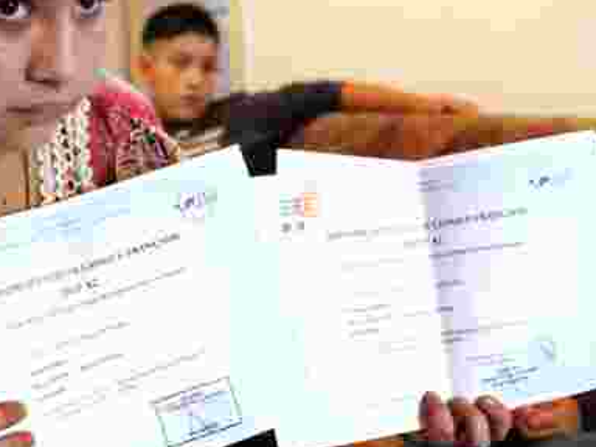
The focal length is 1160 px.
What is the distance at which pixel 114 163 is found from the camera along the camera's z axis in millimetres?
1032

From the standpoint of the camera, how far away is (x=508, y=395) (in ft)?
3.18

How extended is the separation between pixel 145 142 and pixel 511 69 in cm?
174

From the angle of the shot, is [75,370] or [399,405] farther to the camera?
[399,405]

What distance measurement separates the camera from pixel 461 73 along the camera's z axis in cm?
276

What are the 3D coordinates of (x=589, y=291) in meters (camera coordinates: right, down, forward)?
(0.25, 0.06, 0.99)

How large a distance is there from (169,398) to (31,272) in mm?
143

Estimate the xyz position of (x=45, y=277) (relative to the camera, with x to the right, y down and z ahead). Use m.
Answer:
(-0.17, 0.04, 0.78)

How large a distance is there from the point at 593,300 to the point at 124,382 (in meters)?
0.42

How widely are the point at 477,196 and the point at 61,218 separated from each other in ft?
1.16

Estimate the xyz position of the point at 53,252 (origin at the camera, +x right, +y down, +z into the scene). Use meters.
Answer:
(-0.16, 0.02, 0.78)

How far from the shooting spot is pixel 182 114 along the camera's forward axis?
294cm

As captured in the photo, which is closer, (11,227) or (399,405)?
(11,227)

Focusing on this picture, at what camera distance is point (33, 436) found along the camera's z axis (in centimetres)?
77

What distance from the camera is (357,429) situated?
0.94 meters

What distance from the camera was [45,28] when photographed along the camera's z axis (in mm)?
817

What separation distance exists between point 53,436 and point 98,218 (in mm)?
152

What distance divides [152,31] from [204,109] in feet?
0.80

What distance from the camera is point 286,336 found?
89 centimetres

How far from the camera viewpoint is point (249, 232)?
868 millimetres
